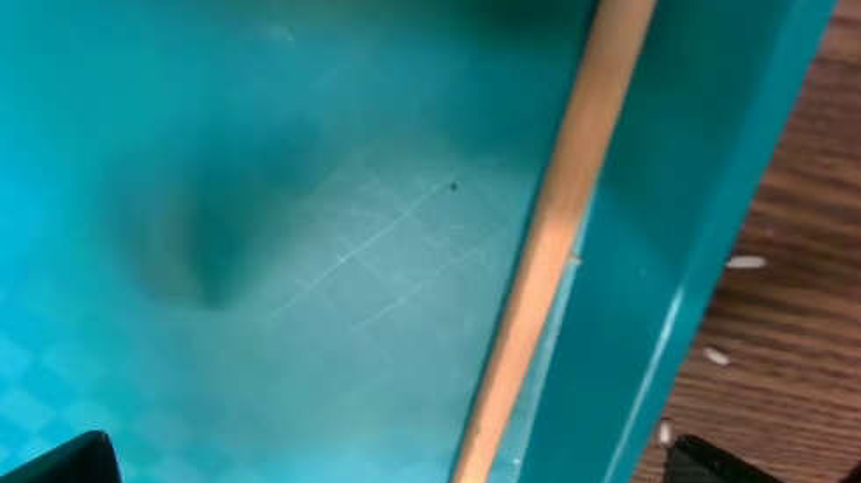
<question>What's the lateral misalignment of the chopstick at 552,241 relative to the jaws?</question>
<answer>Roughly 28 millimeters right.</answer>
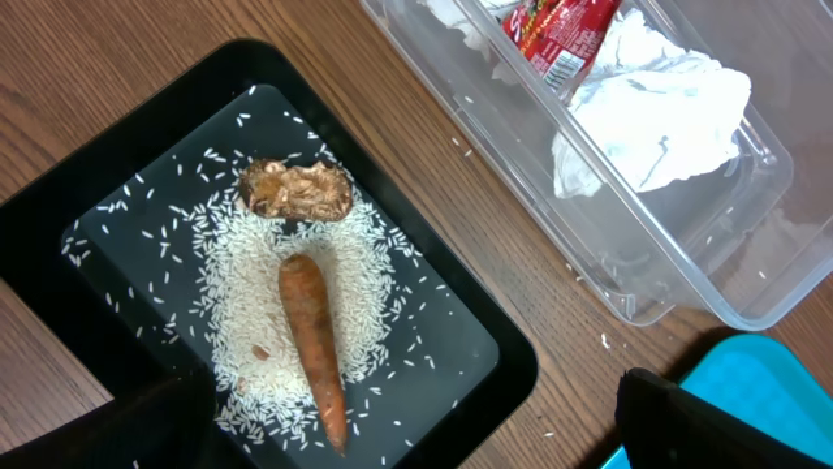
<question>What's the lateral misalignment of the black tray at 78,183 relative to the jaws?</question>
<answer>Roughly 191 millimeters left.</answer>
